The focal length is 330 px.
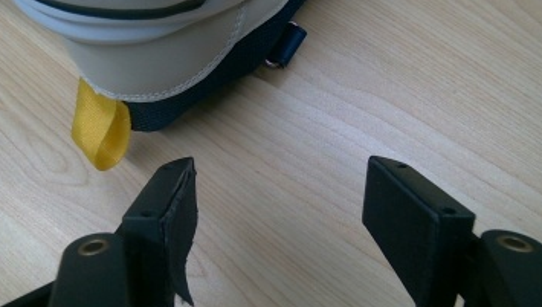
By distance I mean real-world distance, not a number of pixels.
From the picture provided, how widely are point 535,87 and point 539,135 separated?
0.091ft

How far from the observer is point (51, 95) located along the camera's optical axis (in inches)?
6.93

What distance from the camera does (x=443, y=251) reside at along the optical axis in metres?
0.073

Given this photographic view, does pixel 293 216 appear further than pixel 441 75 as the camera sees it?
No

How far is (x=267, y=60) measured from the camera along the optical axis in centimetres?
17.5

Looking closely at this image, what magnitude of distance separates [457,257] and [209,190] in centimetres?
11.6

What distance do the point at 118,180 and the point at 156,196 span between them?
3.92 inches

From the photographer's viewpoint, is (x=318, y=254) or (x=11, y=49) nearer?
(x=318, y=254)

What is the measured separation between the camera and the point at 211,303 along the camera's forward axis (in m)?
0.150

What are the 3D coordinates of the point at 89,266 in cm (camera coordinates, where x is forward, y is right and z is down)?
(5.9, -3.4, 2.1)

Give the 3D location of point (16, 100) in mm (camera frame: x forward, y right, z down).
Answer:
(175, -141, -30)

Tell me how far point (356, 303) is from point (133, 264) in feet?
0.386

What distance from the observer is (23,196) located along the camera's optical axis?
6.30 inches

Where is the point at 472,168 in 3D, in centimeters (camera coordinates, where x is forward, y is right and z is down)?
(17.4, 10.2, 0.8)

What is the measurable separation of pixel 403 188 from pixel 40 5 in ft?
0.327

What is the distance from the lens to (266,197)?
16.5 centimetres

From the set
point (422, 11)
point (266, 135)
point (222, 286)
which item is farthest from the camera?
point (422, 11)

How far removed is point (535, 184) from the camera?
17.3 centimetres

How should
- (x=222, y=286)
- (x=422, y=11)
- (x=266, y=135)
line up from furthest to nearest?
(x=422, y=11) > (x=266, y=135) > (x=222, y=286)

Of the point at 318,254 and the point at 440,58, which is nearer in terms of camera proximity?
the point at 318,254

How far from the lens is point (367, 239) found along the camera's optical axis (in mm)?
162

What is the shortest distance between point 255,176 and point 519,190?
0.132 meters

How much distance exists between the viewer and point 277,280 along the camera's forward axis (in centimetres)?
15.5
